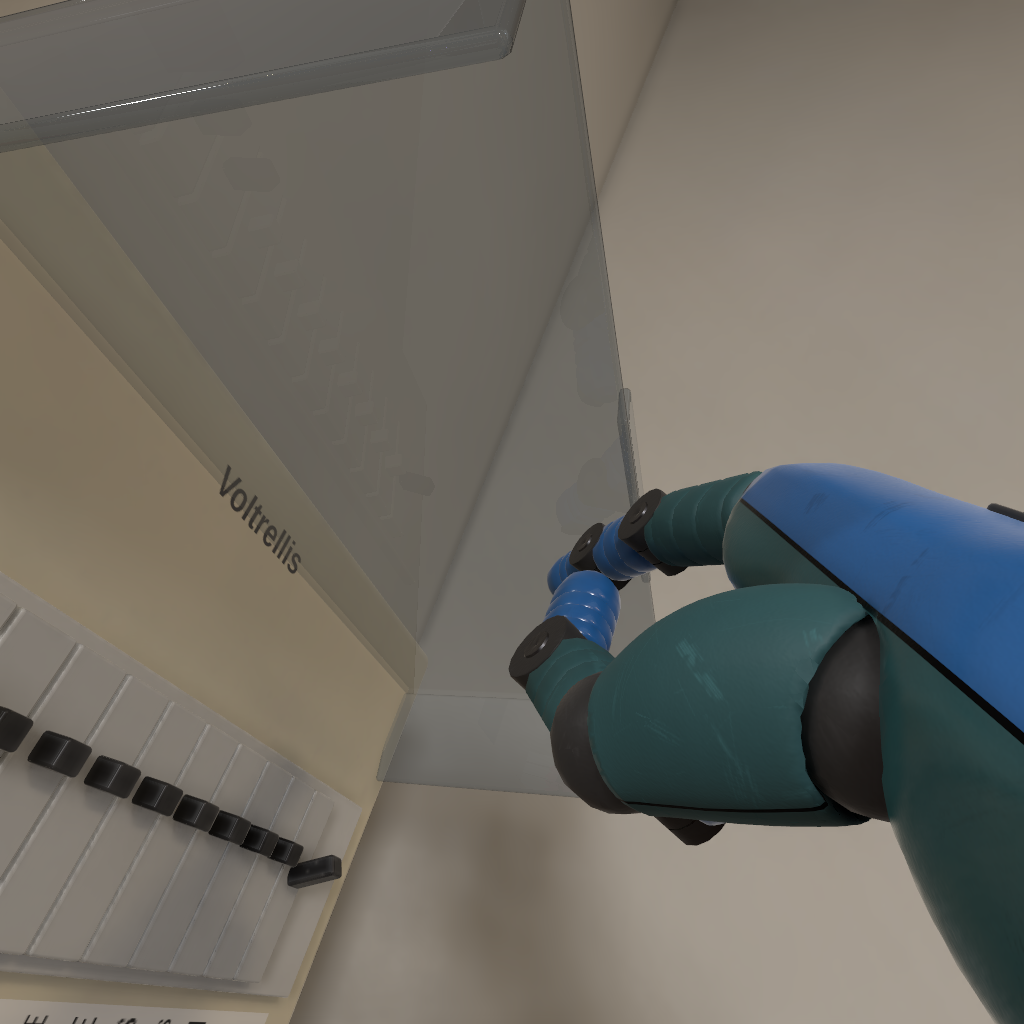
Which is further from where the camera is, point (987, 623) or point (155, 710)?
point (155, 710)

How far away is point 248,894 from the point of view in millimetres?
237

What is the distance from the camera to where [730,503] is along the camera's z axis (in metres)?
0.139

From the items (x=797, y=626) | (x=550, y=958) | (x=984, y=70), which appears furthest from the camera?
(x=984, y=70)

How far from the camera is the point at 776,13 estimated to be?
962 mm

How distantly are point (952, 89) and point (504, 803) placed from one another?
85.9 cm

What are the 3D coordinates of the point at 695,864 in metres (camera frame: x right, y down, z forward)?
(0.102, 0.197, 0.402)

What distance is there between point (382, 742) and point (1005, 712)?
1.010 ft

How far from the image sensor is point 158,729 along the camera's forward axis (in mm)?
192

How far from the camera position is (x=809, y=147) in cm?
77.0

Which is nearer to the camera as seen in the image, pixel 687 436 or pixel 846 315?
pixel 687 436

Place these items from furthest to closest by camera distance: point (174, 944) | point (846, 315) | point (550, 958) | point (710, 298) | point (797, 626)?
point (710, 298)
point (846, 315)
point (550, 958)
point (174, 944)
point (797, 626)

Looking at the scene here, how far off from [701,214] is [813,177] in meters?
0.119

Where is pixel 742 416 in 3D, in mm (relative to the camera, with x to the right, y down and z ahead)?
(185, -77, 578)

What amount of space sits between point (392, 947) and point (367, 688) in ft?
0.644

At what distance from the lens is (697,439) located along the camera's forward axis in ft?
1.886

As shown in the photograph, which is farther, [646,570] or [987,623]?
[646,570]

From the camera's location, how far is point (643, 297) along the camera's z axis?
2.260 feet

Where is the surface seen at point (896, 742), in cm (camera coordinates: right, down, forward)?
(3.6, 2.2, 6.8)

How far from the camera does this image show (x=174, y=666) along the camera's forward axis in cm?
21.0

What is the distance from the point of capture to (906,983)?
1.155 ft

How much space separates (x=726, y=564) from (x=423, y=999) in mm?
385
